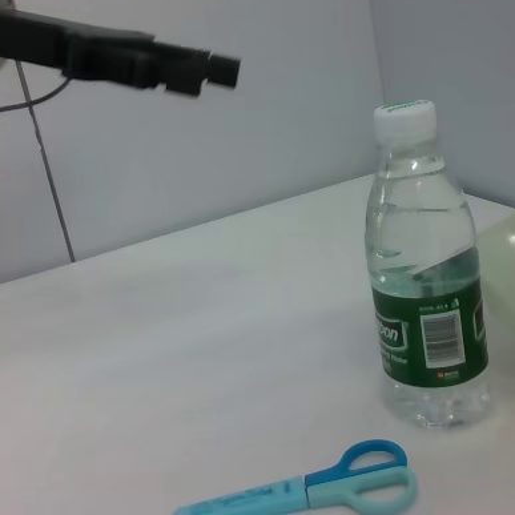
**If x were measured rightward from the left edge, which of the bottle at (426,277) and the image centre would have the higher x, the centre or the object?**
The object.

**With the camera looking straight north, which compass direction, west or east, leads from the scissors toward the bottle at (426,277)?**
East.

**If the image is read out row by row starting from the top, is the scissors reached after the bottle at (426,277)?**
Yes.

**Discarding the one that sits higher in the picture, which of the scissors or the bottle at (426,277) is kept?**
The scissors.

